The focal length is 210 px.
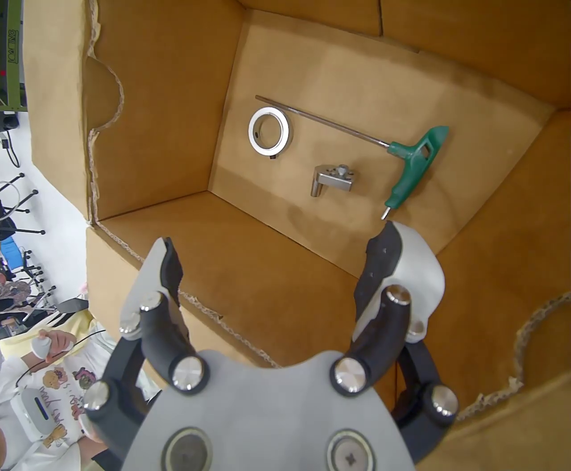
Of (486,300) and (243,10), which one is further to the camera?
(243,10)

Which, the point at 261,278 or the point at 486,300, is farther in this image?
the point at 261,278

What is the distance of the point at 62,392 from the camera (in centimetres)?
62.3

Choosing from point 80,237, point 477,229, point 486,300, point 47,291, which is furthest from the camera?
point 47,291

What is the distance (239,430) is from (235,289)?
13.6cm

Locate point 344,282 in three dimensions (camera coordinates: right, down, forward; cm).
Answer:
(7.6, 6.5, 23.8)

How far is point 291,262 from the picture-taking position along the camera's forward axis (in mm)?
237

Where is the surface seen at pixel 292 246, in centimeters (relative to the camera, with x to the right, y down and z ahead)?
(1.8, 2.7, 26.7)

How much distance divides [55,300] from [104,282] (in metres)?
3.862

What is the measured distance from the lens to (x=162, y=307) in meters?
0.077

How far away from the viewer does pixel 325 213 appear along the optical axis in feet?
0.815

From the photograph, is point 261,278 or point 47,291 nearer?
point 261,278

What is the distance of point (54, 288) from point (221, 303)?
393.5 centimetres

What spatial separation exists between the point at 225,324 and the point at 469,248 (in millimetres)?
207

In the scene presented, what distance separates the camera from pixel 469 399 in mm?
94

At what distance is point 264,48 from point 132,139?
0.163 meters

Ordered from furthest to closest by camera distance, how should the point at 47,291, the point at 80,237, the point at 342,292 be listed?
the point at 47,291 → the point at 80,237 → the point at 342,292

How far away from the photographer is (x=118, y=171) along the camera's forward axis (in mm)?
189

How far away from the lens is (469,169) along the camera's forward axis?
6.86 inches

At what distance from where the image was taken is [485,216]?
169 millimetres

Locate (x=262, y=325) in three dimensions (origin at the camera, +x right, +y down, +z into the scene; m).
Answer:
(-0.011, 0.077, 0.160)

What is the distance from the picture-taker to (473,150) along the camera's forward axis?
168 millimetres

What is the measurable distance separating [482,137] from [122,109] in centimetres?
29.9
